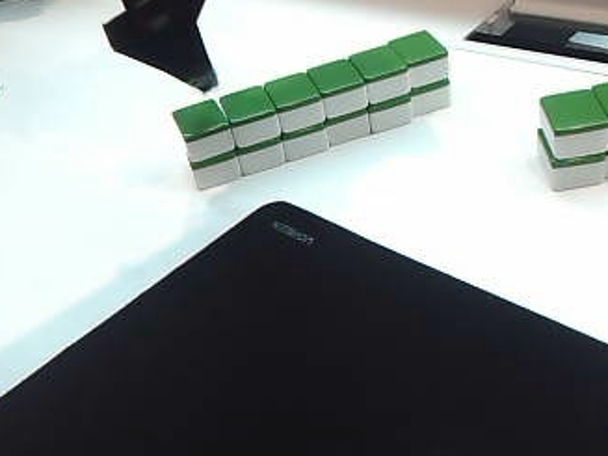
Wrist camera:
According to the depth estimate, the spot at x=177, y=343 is 47.3 cm from the camera.
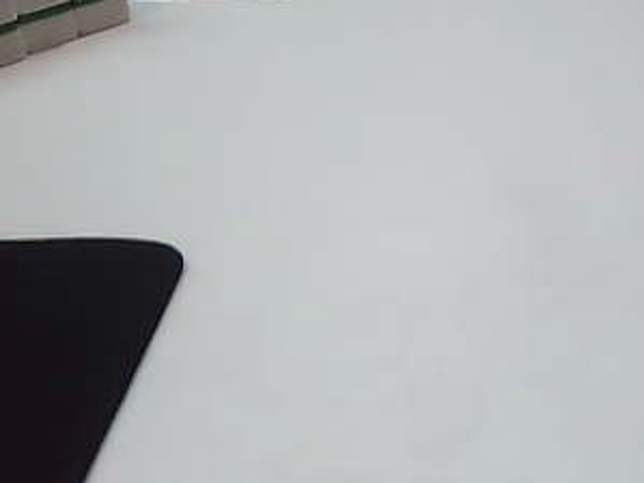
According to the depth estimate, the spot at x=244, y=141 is 46.5 cm from the camera.
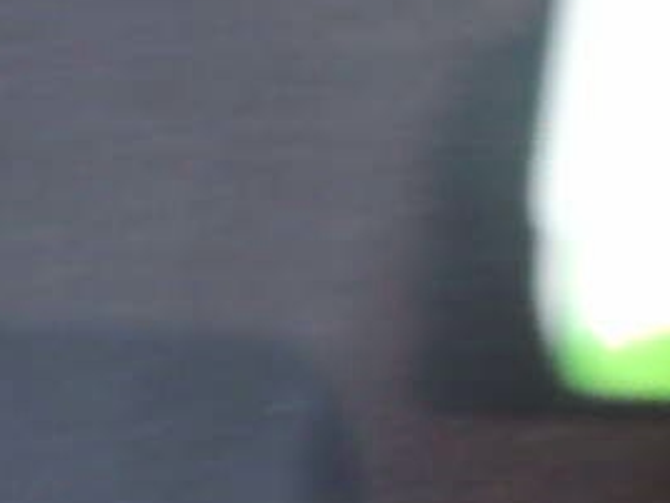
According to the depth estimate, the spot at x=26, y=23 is 11.7 cm from the camera.
